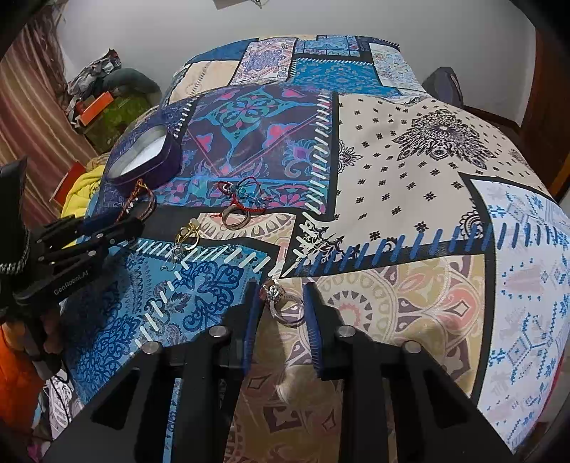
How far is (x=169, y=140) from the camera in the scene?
209 millimetres

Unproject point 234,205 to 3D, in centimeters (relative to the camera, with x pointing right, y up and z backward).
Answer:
(-3.6, 2.5, -17.9)

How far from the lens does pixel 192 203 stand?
192mm

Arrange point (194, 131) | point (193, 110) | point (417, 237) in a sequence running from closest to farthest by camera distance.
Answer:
point (417, 237), point (194, 131), point (193, 110)

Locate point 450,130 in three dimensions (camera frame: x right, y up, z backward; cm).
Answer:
(14.4, 8.8, -12.6)

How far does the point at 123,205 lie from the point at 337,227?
234 millimetres

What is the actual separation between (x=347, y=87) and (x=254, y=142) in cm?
31.4

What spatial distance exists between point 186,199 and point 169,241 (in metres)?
0.048

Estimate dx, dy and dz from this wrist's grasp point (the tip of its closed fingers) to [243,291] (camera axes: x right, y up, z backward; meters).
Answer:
(-0.023, 0.001, -0.007)

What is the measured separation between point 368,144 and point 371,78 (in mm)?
394

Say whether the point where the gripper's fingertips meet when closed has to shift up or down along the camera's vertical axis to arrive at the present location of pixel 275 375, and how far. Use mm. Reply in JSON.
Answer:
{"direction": "down", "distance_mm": 37}

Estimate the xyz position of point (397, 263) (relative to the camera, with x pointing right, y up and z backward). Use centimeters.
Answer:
(5.8, -1.3, -9.5)

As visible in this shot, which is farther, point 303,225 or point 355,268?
point 303,225

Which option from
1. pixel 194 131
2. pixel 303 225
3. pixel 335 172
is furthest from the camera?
pixel 194 131

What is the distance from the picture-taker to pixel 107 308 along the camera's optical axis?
0.134m

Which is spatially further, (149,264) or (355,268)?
(149,264)

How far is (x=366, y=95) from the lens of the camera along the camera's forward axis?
0.206 metres

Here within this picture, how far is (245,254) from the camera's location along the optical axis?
0.148 meters

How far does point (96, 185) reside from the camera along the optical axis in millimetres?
418

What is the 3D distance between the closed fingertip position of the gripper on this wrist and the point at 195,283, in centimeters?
5.6

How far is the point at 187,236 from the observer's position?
0.555ft

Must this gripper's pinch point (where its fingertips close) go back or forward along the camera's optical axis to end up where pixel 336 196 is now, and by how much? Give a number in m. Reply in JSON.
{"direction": "forward", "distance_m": 0.037}

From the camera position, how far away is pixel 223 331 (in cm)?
7.6

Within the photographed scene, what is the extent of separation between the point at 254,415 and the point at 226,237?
0.122 m

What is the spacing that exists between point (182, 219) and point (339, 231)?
133mm

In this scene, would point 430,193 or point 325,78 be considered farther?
point 325,78

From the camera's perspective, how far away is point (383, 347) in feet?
0.219
